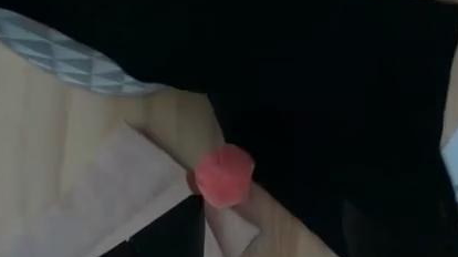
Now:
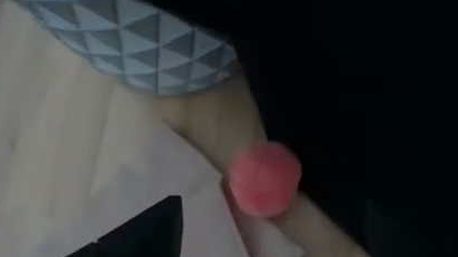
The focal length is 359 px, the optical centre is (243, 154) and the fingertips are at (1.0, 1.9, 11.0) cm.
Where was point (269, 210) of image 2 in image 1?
[231, 201]
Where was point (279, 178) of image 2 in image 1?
[238, 177]
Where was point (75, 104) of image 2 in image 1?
[30, 104]
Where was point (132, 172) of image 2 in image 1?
[100, 170]
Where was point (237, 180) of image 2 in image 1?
[202, 178]
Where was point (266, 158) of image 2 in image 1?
[226, 162]
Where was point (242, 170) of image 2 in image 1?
[207, 171]
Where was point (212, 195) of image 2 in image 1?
[182, 190]
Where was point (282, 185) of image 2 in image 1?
[241, 182]
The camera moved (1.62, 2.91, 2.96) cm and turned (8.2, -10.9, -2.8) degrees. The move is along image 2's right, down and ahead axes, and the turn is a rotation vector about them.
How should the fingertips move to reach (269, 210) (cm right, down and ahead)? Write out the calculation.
Same point in image 1: (231, 201)
Lens distortion: small
Corrected for the turn = (231, 201) rotated by (-8.2, 10.9, 2.8) degrees = (297, 257)
Disparity in y = 257 − 210 = 47 px
Pixels from centre = 257 − 154 = 103 px
Depth = (focal length × move down − pixels from centre × move ahead) / disparity = (359 × 2.91 − 103 × 2.96) / 47 = (1044.69 − 304.88) / 47 = 739.81 / 47 = 15.7 cm
Right of the camera = (x − centre x) × depth / focal length = (269 − 243) × 15.7 / 359 = 1.1 cm
Down from the camera = (y − centre y) × depth / focal length = (210 − 154) × 15.7 / 359 = 2.4 cm
Offset = (right, down, depth) − fingertips = (1.1, 2.4, 15.7) − (1.0, 1.9, 11.0) = (0.1, 0.5, 4.7) cm
Between the fingers? no
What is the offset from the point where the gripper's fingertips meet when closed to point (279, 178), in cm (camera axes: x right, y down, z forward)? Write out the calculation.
Same point in image 1: (238, 177)
Lens distortion: small
Corrected for the turn = (238, 177) rotated by (-8.2, 10.9, 2.8) degrees = (305, 232)
Disparity in y = 232 − 178 = 54 px
Pixels from centre = 232 − 154 = 78 px
Depth = (focal length × move down − pixels from centre × move ahead) / disparity = (359 × 2.91 − 78 × 2.96) / 54 = (1044.69 − 230.88) / 54 = 813.81 / 54 = 15.1 cm
Right of the camera = (x − centre x) × depth / focal length = (279 − 243) × 15.1 / 359 = 1.5 cm
Down from the camera = (y − centre y) × depth / focal length = (178 − 154) × 15.1 / 359 = 1.0 cm
Offset = (right, down, depth) − fingertips = (1.5, 1.0, 15.1) − (1.0, 1.9, 11.0) = (0.5, -0.9, 4.1) cm
Between the fingers? no
